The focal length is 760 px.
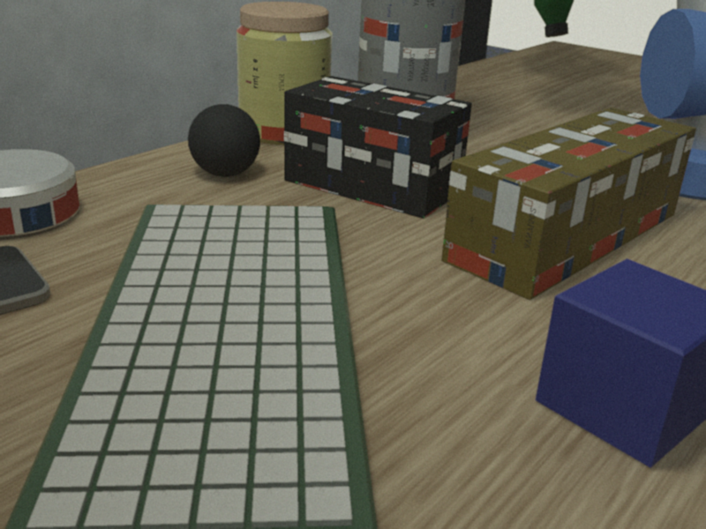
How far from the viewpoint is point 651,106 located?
62.3cm

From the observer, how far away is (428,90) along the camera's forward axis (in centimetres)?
63.9

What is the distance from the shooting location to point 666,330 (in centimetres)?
30.8

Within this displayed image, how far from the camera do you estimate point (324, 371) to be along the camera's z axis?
0.345 m

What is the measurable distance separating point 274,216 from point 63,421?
0.222 m

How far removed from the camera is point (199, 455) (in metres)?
0.296

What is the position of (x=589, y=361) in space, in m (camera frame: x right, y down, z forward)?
(0.103, 0.042, 0.328)

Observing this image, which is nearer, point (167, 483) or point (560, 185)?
point (167, 483)

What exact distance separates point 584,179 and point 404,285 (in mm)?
122

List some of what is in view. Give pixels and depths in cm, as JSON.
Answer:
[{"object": "box", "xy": [374, 143], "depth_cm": 54.4}, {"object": "jar", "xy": [279, 58], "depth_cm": 64.1}, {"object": "ball", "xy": [223, 140], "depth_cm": 56.9}, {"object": "keyboard", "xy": [213, 384], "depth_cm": 33.7}]

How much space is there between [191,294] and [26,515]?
6.36 inches

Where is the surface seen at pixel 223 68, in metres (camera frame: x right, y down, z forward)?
(-0.173, -0.263, 1.013)

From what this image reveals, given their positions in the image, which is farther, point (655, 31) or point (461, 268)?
point (655, 31)

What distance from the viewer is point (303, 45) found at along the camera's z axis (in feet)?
2.099

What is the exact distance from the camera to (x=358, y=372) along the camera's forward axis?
37.4 centimetres

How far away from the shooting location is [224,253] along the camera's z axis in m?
0.447

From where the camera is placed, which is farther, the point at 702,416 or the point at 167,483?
the point at 702,416

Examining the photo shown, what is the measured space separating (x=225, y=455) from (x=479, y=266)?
0.743ft
